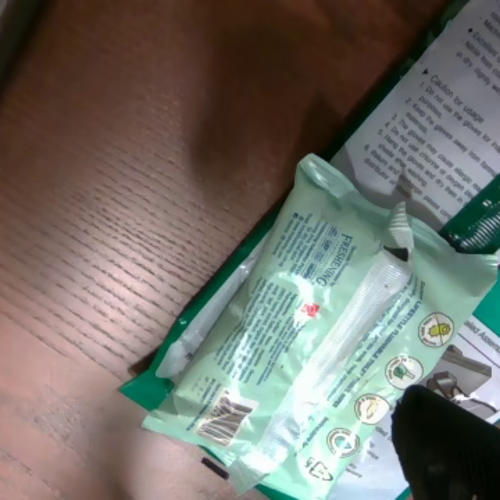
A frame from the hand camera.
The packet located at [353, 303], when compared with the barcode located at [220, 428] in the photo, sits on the right.
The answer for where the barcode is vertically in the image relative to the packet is down.
